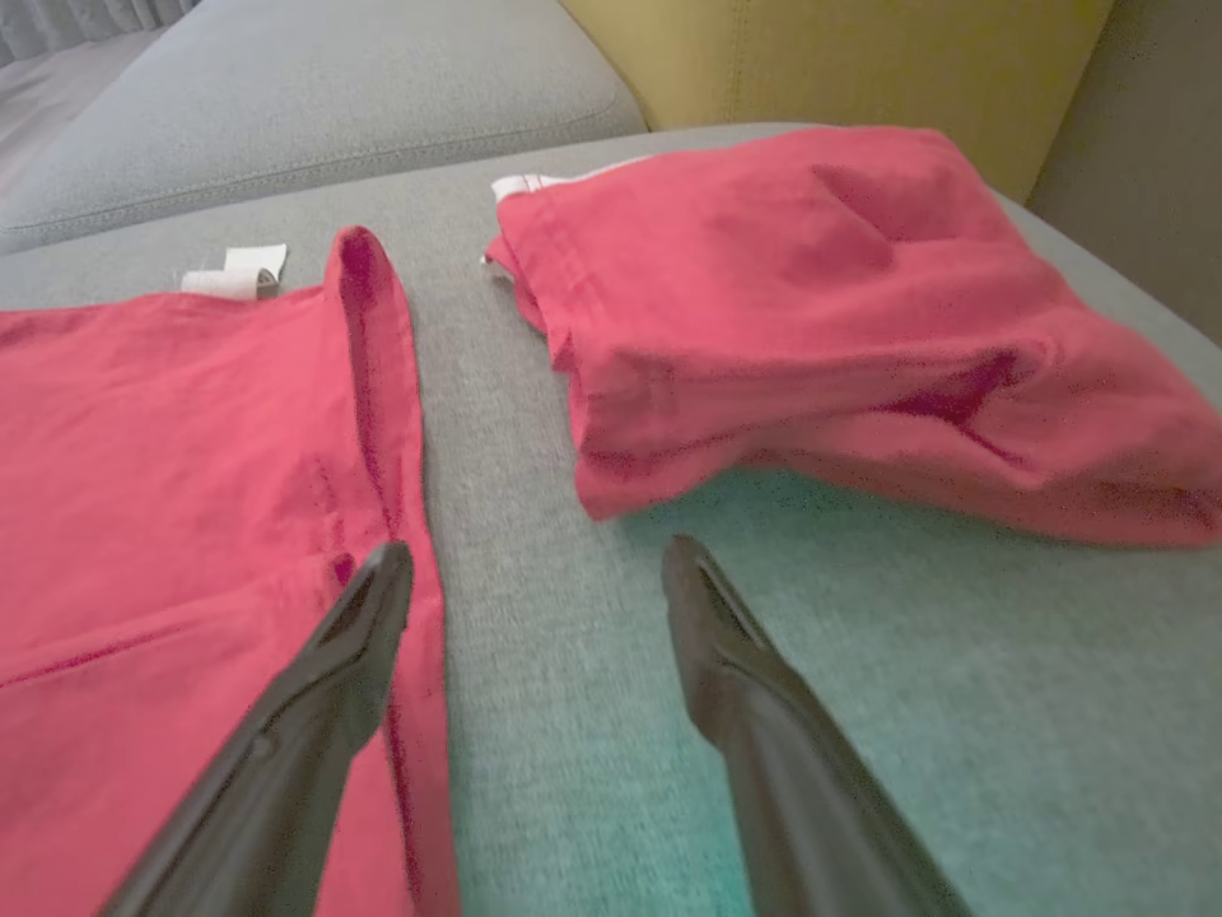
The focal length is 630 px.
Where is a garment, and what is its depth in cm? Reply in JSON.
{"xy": [801, 310], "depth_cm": 13.8}
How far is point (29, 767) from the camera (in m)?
0.12
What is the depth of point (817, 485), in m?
0.16
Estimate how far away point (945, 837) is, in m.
0.11
